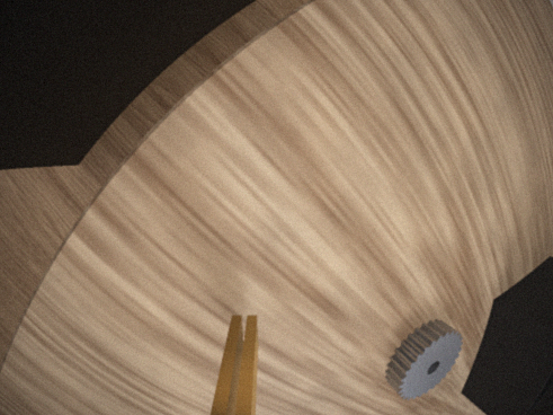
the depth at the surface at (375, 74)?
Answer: Approximately 10.8 centimetres.
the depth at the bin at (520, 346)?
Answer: Approximately 13.2 centimetres.
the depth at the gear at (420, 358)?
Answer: Approximately 12.5 centimetres.
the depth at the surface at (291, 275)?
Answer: Approximately 11.3 centimetres.
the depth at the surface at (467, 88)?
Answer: Approximately 12.5 centimetres.
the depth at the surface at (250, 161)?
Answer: Approximately 10.1 centimetres.
